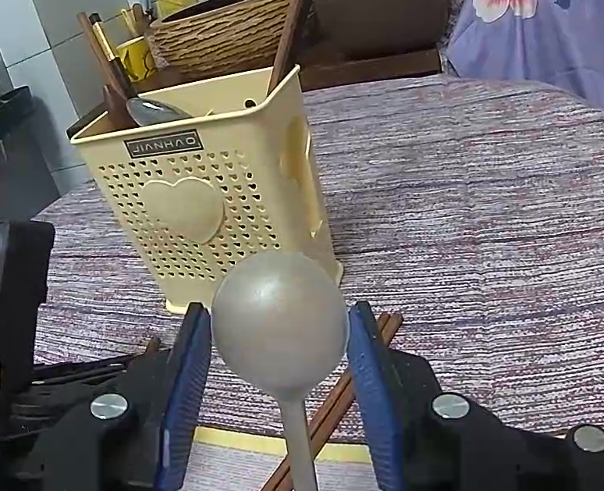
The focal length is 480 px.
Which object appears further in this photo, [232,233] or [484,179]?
[484,179]

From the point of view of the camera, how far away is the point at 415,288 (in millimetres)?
319

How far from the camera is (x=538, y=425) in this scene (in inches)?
8.31

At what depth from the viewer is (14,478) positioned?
0.064 meters

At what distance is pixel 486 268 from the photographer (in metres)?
0.312

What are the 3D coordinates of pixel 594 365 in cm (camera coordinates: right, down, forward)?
(16.0, 7.0, 22.3)

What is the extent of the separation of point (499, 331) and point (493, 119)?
29.2 cm

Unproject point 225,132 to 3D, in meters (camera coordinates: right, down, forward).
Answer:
(-0.039, -0.057, 0.237)

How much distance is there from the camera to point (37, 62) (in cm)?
92.2

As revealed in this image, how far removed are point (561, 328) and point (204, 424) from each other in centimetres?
21.9

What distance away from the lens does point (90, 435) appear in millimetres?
71

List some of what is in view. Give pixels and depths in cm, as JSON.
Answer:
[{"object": "metal spoon", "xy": [282, 339], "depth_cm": 11.0}, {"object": "wicker basket", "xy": [224, 34], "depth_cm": 81.9}, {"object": "holder", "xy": [200, 190], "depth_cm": 26.9}]

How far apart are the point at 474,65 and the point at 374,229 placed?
49.6cm

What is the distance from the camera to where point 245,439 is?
257mm

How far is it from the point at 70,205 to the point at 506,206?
0.518 m

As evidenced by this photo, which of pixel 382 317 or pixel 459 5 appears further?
pixel 459 5

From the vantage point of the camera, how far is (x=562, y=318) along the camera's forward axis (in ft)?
0.845

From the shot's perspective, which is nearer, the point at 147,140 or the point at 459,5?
the point at 147,140
